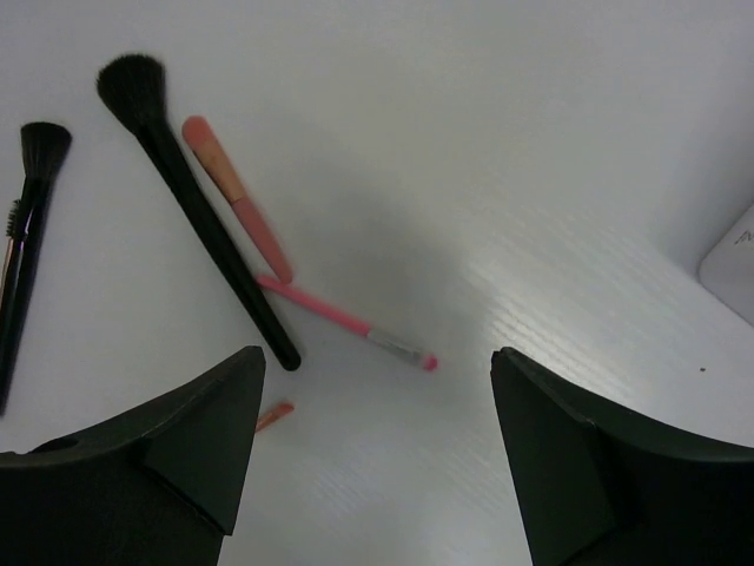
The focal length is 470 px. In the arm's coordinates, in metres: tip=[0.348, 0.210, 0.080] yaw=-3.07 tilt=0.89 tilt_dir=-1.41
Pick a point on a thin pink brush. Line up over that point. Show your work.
Thin pink brush: at (420, 359)
Going straight down, the gripper lands at: (398, 335)
Error right in the picture ≈ 0.011 m
Error up in the picture ≈ -0.012 m
Picture right, in the arm's axes = (cos(yaw), sin(yaw)) = (cos(-3.07), sin(-3.07)) = (-0.997, -0.072)
Picture up, in the arm's axes = (-sin(yaw), cos(yaw)) = (0.072, -0.997)
Move = error right × picture right + error up × picture up = 0.011 × (-0.997, -0.072) + (-0.012) × (0.072, -0.997) = (-0.012, 0.011) m
Target = tip + move = (0.348, 0.210) + (-0.012, 0.011) = (0.336, 0.221) m
Length of the move = √((-0.012)² + 0.011²) = 0.016 m
Lined up already (within 0.02 m)? 0.016 < 0.02, so yes
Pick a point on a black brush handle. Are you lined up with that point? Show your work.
Black brush handle: at (156, 136)
Going straight down, the gripper lands at: (398, 335)
Error right in the picture ≈ -0.128 m
Error up in the picture ≈ 0.106 m
Picture right, in the arm's axes = (cos(yaw), sin(yaw)) = (cos(-3.07), sin(-3.07)) = (-0.997, -0.072)
Picture up, in the arm's axes = (-sin(yaw), cos(yaw)) = (0.072, -0.997)
Move = error right × picture right + error up × picture up = -0.128 × (-0.997, -0.072) + 0.106 × (0.072, -0.997) = (0.135, -0.096) m
Target = tip + move = (0.348, 0.210) + (0.135, -0.096) = (0.483, 0.114) m
Length of the move = √(0.135² + (-0.096)²) = 0.166 m
Lined up (within 0.02 m)? 0.166 ≥ 0.02, so no
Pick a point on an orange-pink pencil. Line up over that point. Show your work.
Orange-pink pencil: at (200, 136)
Going straight down, the gripper lands at: (398, 335)
Error right in the picture ≈ -0.106 m
Error up in the picture ≈ 0.108 m
Picture right, in the arm's axes = (cos(yaw), sin(yaw)) = (cos(-3.07), sin(-3.07)) = (-0.997, -0.072)
Picture up, in the arm's axes = (-sin(yaw), cos(yaw)) = (0.072, -0.997)
Move = error right × picture right + error up × picture up = -0.106 × (-0.997, -0.072) + 0.108 × (0.072, -0.997) = (0.113, -0.100) m
Target = tip + move = (0.348, 0.210) + (0.113, -0.100) = (0.461, 0.110) m
Length of the move = √(0.113² + (-0.100)²) = 0.151 m
Lined up already (within 0.02 m)? 0.151 ≥ 0.02, so no
